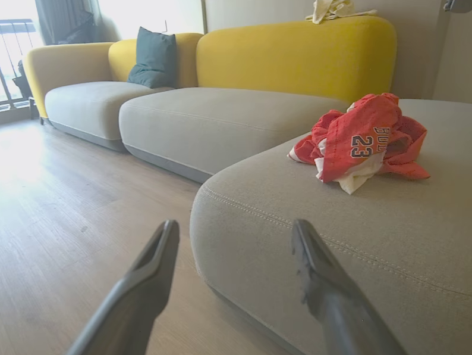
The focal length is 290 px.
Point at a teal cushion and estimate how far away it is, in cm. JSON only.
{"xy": [154, 70], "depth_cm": 188.9}
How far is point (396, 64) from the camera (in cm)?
132.0
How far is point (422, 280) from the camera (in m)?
0.34
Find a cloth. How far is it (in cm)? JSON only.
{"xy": [362, 142], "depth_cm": 45.2}
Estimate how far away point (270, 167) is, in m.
0.59
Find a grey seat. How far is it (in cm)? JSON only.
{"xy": [82, 105], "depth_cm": 183.4}
